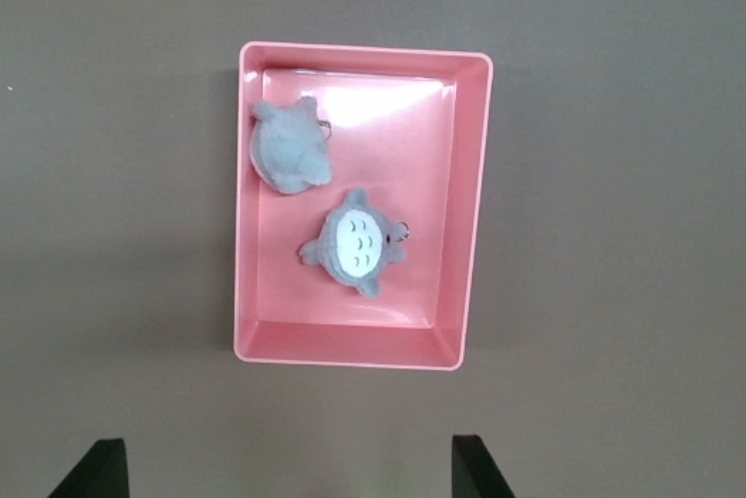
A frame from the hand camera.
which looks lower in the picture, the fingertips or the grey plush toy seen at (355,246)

In the picture, the fingertips appear lower than the grey plush toy seen at (355,246).

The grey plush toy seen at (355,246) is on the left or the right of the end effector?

Going by the photo, right.

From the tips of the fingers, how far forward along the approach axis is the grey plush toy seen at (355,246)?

Close to 0.421 m.

